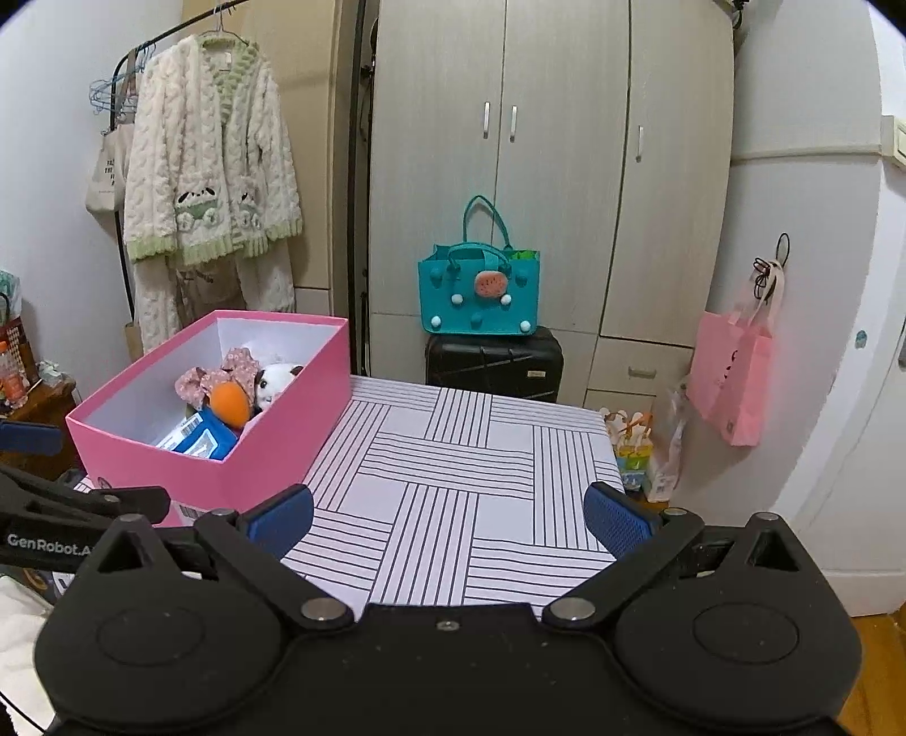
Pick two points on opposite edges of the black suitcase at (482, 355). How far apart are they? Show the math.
Real size ≈ 35.4 cm
Endpoints: (425, 347), (562, 367)
Size in the image = √((562 − 425)² + (367 − 347)²) = 138 px
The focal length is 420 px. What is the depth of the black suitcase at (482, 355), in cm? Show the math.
Distance from the camera = focal length × real size / size in the image = 420 × 35.4 / 138 = 107.7 cm
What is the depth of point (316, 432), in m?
0.43
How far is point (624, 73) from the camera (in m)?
0.82
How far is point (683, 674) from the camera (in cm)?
3.6
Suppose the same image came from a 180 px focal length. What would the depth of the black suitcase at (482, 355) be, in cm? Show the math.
Distance from the camera = focal length × real size / size in the image = 180 × 35.4 / 138 = 46.2 cm
